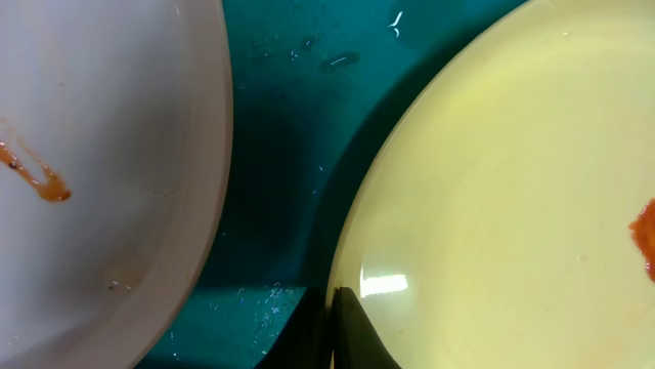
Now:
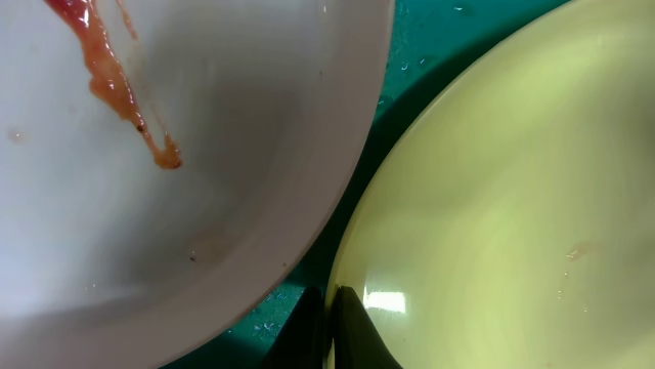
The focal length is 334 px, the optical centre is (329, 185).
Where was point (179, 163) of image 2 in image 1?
[68, 193]
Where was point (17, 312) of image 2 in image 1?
out of view
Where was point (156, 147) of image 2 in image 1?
[36, 180]
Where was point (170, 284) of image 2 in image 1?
[94, 317]
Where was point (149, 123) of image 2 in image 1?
[21, 157]
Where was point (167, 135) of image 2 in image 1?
[46, 167]
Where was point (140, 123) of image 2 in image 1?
[13, 160]
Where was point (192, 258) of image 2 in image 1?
[111, 287]
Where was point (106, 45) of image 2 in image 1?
out of view
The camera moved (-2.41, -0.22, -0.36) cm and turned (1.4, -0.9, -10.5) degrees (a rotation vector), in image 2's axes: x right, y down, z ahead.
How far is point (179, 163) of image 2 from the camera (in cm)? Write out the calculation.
Same point in image 1: (68, 193)
Lens distortion: small
Corrected for the turn = (68, 193) rotated by (-1.4, 0.9, 10.5) degrees = (79, 154)
Shift in x = 79 - 179 = -100 px
Pixels from centre = 79 - 329 = -250 px
Depth = (focal length × move right - pixels from centre × move ahead) / shift = (334 × (-2.41) - (-250) × (-0.36)) / (-100) = (-804.94 - 90) / (-100) = -894.94 / (-100) = 8.9 cm
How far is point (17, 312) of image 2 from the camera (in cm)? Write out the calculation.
Same point in image 1: out of view, so can't triangulate
Depth ≈ 9.4 cm
